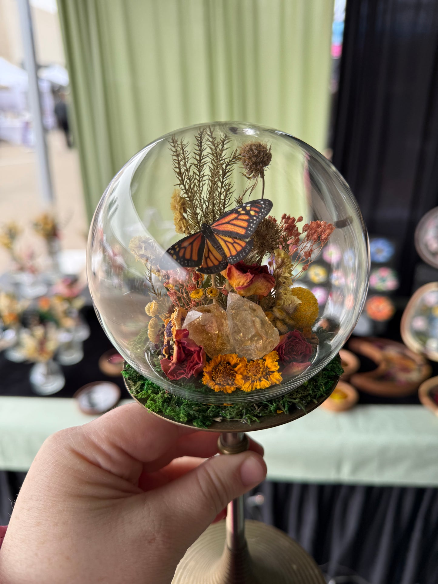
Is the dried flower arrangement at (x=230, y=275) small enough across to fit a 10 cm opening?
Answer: yes
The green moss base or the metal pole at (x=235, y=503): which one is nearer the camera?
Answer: green moss base
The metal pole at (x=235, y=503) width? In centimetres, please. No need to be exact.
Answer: 1
